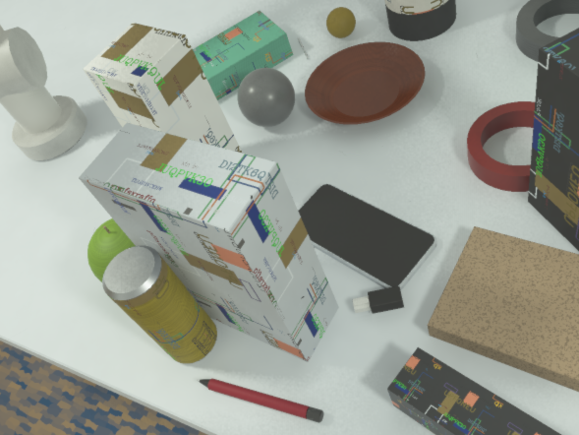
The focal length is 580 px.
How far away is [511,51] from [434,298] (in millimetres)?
346

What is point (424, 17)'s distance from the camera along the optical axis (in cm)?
73.4

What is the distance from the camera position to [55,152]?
32.12 inches

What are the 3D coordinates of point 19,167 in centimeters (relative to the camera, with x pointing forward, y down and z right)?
(83.6, -7.1, -38.6)

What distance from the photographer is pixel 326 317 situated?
53.8 cm

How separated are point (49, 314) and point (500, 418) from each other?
0.483 m

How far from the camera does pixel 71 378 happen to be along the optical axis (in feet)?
5.665

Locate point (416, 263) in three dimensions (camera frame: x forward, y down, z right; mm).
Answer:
(554, 44, 120)

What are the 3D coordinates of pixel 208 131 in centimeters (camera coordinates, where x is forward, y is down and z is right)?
(61.9, -9.0, -8.5)

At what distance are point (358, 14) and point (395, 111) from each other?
24.0cm

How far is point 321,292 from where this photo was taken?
1.691ft

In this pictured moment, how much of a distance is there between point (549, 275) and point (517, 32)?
1.099ft

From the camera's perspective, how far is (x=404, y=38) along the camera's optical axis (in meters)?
0.769

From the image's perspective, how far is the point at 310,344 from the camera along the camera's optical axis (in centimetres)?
52.4

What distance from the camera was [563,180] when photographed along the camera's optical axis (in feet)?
1.607

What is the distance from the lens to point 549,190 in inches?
20.50
